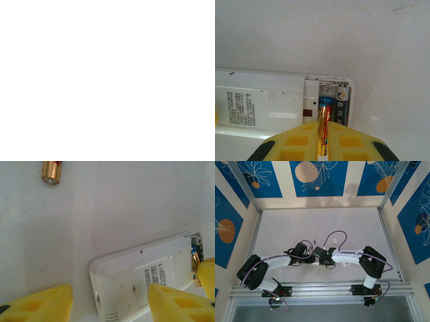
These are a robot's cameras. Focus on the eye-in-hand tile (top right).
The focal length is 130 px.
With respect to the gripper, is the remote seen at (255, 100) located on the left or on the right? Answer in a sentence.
To bring the tool in line with the remote seen at (255, 100), nudge it left.
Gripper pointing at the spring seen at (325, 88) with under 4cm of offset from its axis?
yep
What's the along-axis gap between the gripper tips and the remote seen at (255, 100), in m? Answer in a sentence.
The forward distance from the fingertips along the tool axis to the remote seen at (255, 100) is 0.007m.
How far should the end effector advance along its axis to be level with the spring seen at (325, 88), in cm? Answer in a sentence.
The fingertips would draw level with the spring seen at (325, 88) after a forward move of 1.1cm.
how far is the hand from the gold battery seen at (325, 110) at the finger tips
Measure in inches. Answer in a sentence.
The gap from the gripper tips to the gold battery seen at (325, 110) is around 0.5in.
